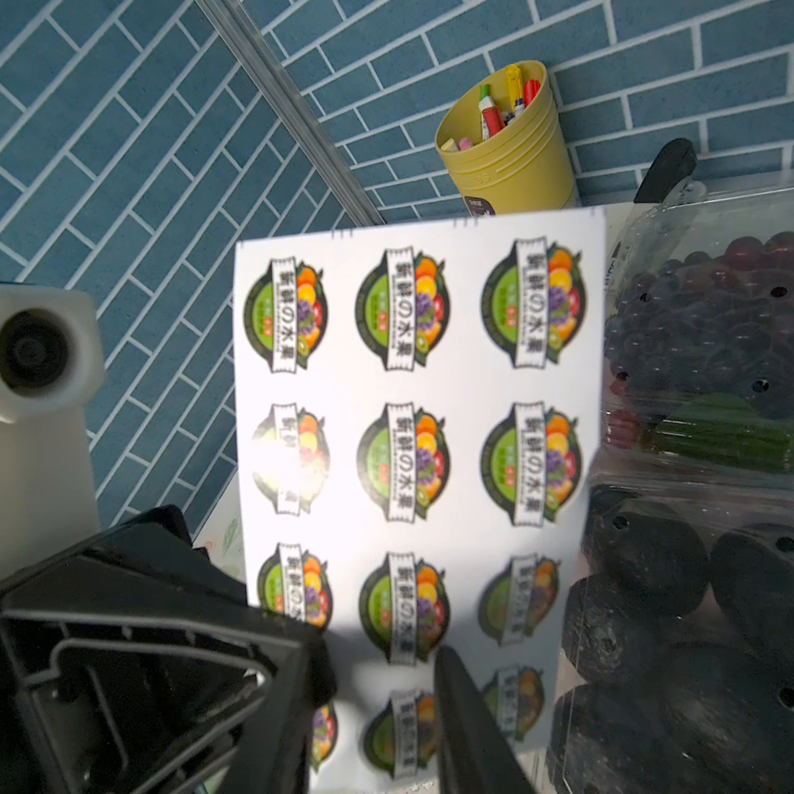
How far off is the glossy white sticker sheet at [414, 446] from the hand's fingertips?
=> 46 millimeters away.
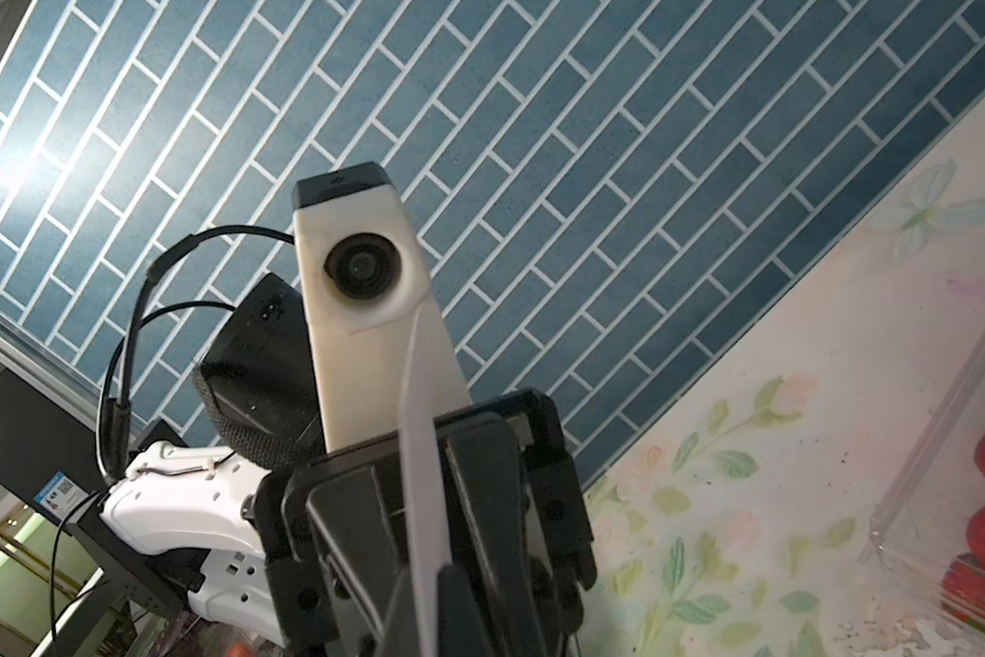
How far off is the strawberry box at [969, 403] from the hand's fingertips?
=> 394 millimeters away.
